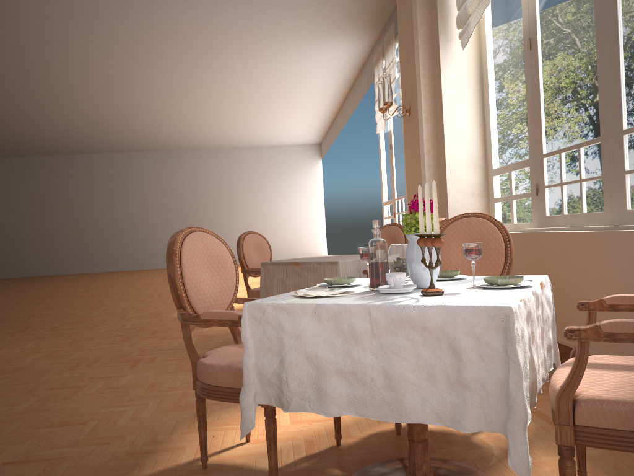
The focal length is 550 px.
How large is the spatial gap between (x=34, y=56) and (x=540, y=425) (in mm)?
9359

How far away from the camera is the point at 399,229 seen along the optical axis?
4.95 m

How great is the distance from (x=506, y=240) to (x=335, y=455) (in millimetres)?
1207

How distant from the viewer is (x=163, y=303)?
792 centimetres

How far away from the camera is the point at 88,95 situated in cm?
1133

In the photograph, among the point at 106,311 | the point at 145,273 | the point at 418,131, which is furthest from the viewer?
the point at 145,273

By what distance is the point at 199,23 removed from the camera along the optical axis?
7.92 m

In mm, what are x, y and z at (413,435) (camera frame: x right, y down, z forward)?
(314, 617, 1778)

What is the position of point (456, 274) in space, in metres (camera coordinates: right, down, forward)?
(0.50, 0.11, 1.97)

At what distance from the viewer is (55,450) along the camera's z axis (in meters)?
2.38

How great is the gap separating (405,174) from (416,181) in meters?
2.44

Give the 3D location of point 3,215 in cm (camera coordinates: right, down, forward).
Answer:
(-1043, -95, 1826)

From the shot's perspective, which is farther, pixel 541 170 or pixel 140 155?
pixel 140 155

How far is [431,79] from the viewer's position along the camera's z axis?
475 centimetres

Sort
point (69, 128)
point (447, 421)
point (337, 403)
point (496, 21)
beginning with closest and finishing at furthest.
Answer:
point (447, 421) → point (337, 403) → point (496, 21) → point (69, 128)

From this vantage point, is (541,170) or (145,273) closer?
(541,170)

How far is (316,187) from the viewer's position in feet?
62.7

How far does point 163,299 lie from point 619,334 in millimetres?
7902

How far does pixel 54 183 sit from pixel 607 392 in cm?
1963

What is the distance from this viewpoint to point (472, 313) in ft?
4.32

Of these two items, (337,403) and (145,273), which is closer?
(337,403)

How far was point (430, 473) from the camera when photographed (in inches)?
70.4

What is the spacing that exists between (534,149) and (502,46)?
0.96 metres
